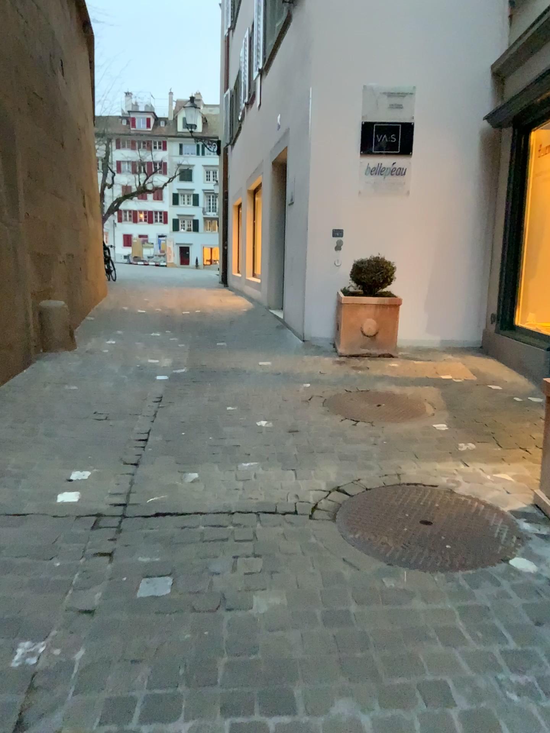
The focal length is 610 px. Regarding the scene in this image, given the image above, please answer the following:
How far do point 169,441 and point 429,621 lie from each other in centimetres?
189

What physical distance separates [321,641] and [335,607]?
18cm

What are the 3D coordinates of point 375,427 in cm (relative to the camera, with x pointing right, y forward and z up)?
(61, 366, -41)

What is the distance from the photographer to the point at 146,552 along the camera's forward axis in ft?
7.49

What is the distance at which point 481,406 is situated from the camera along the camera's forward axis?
4.01 metres

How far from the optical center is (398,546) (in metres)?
2.31

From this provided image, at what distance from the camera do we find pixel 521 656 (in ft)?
5.65

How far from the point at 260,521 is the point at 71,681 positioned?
3.38 ft

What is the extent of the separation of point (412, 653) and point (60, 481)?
71.7 inches

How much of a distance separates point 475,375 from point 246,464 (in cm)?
245

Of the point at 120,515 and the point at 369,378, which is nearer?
the point at 120,515

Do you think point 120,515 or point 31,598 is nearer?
point 31,598

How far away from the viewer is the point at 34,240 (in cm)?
490

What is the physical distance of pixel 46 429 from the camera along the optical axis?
3.53 metres

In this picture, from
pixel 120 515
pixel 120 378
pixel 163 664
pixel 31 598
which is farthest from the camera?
pixel 120 378

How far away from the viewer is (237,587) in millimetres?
2061

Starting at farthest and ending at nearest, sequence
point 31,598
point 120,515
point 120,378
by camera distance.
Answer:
point 120,378 > point 120,515 > point 31,598

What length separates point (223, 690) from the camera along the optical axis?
5.30 ft

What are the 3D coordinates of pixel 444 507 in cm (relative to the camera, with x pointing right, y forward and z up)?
(74, 264, -65)

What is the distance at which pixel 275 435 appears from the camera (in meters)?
3.51

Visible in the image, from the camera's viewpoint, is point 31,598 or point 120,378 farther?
point 120,378

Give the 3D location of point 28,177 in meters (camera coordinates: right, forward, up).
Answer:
(-1.92, 4.76, 1.42)

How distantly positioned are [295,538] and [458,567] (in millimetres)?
617
